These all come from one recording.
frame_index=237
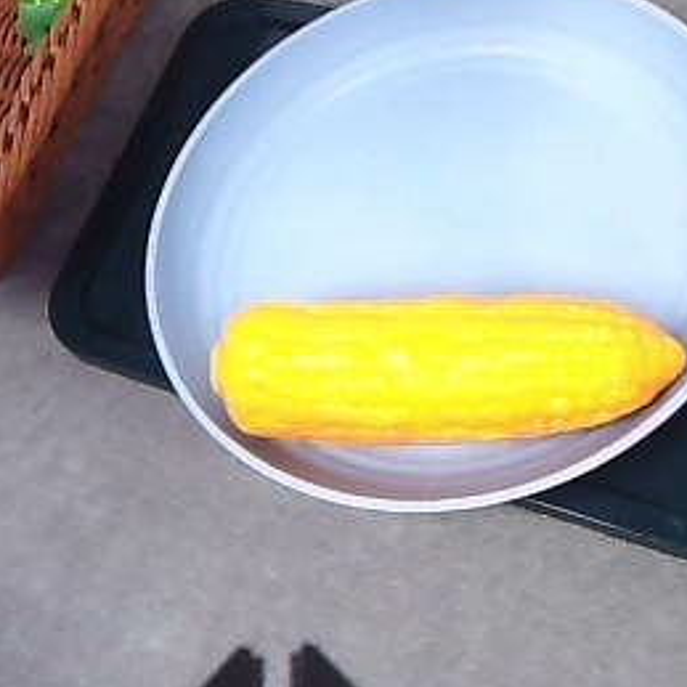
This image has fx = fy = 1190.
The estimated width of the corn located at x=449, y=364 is 4.3 centimetres.
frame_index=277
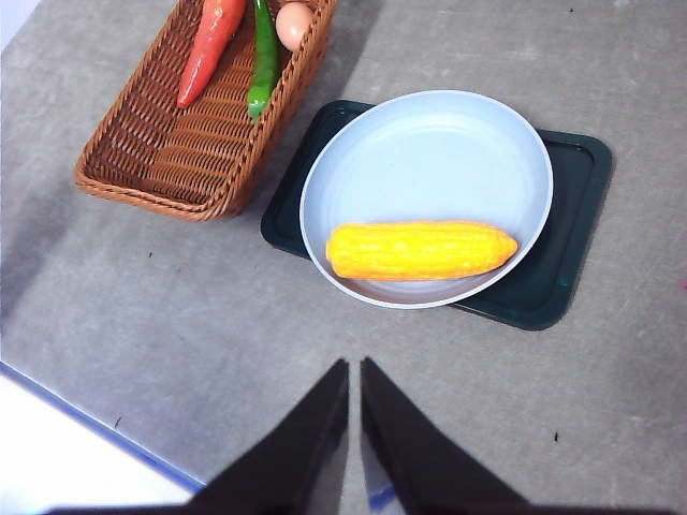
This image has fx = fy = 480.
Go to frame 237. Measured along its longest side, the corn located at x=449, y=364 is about 13.6 centimetres.
